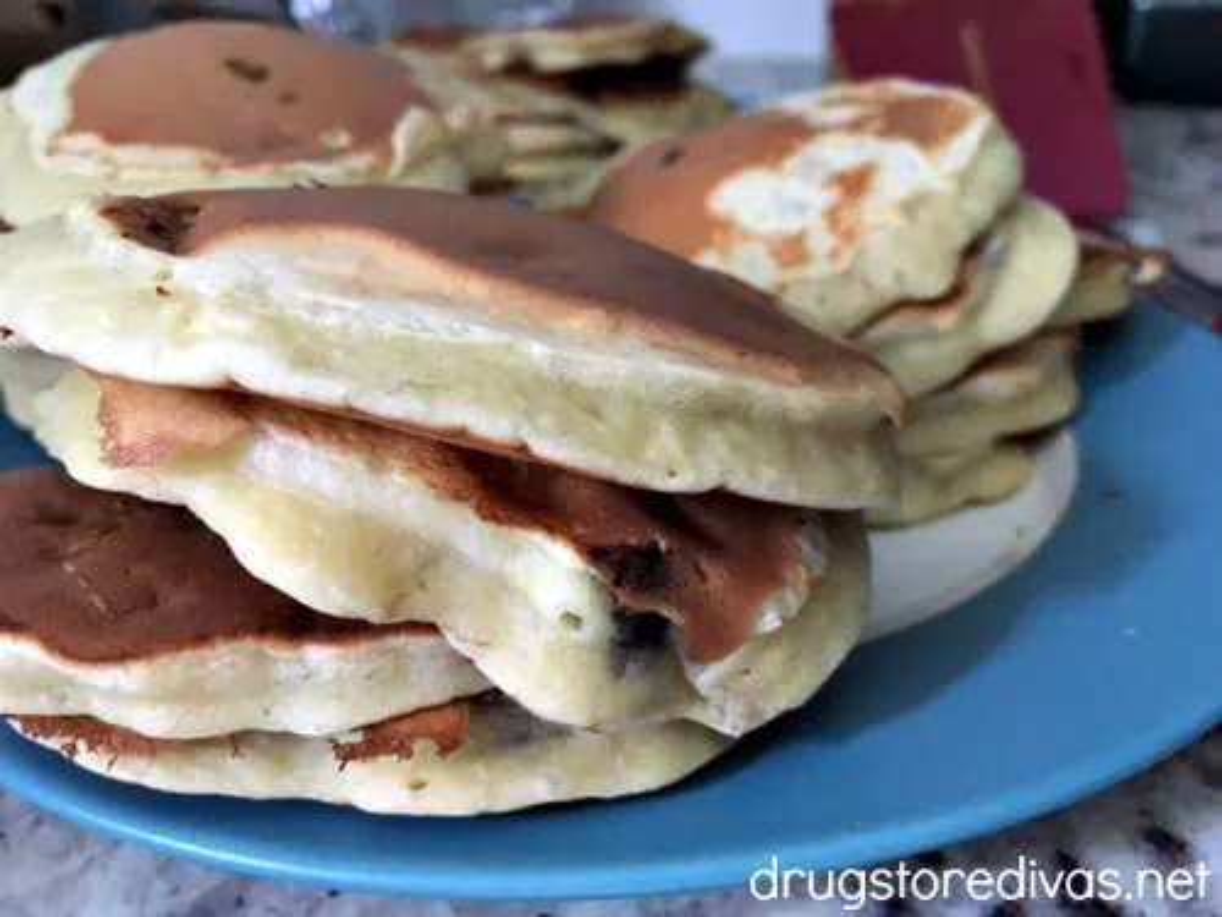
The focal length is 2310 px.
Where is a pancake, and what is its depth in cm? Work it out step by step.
Pixel: (497, 551)
Endpoints: (42, 426), (849, 646)
Size in the image = √((849 - 42)² + (646 - 426)²) = 836 px
Actual size ≈ 9.8 cm
Distance from the camera = focal length × actual size / size in the image = 2310 × 9.8 / 836 = 27.1 cm
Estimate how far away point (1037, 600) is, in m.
0.335
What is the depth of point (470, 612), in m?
0.270
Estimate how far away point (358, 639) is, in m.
0.273
